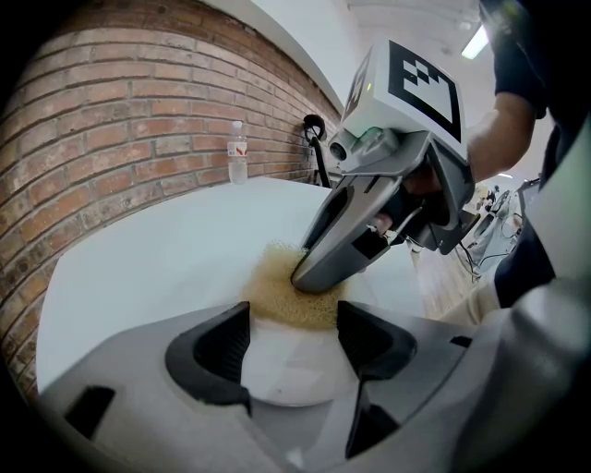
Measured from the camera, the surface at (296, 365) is 8 centimeters away.
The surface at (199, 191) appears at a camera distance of 41 centimeters.
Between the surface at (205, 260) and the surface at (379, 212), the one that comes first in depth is the surface at (379, 212).
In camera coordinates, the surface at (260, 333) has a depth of 10 centimeters.
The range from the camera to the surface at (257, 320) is 10 centimeters.
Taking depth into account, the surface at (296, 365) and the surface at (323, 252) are 9 centimeters apart.
